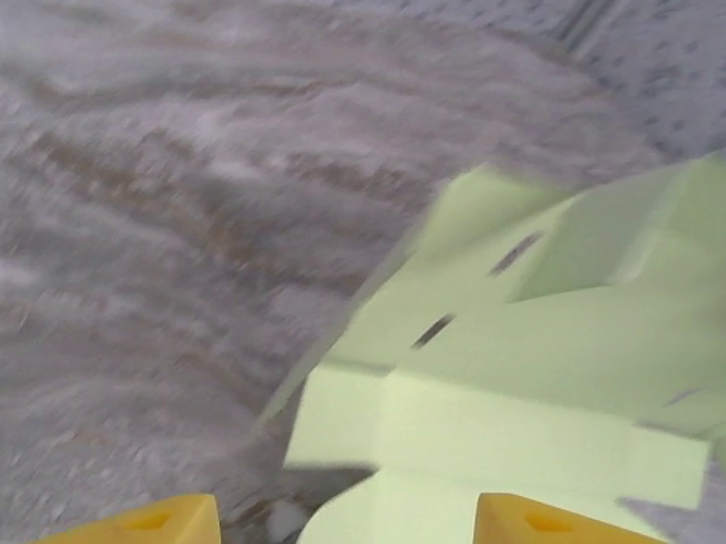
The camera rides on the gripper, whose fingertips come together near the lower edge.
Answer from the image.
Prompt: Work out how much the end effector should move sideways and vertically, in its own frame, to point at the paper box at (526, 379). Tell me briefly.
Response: Shift 0.078 m to the right and 0.066 m down.

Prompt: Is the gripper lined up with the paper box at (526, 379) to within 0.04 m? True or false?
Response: false

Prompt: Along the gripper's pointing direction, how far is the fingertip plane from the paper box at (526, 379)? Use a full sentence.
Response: To be level with the paper box at (526, 379), the gripper must still advance 0.146 m.

